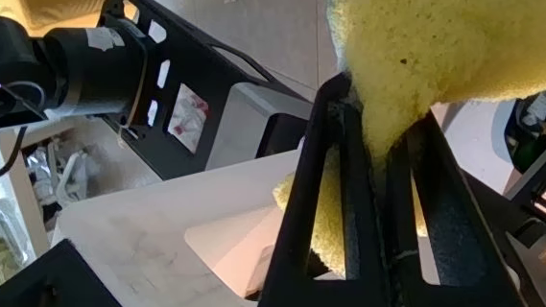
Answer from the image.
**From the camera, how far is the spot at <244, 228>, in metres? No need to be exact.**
0.35

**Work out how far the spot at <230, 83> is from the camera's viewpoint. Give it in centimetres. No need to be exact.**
56

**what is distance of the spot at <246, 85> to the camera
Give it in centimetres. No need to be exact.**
54

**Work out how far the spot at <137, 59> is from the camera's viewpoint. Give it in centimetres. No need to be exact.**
62

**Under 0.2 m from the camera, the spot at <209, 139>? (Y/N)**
N.

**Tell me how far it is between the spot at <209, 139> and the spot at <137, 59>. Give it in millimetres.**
116

